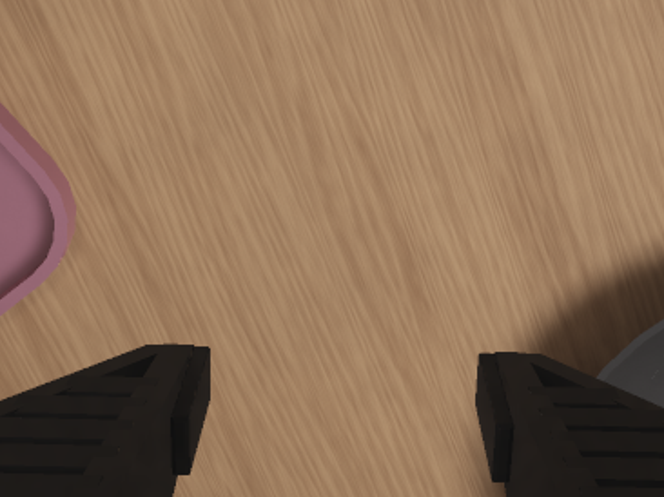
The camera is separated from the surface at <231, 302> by 40.7 cm.
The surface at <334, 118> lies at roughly 38.0 cm from the camera.
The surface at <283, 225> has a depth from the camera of 39.5 cm.
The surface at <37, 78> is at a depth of 37.6 cm.
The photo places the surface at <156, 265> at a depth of 40.1 cm.
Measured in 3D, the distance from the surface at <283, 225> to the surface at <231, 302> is 3.6 cm.
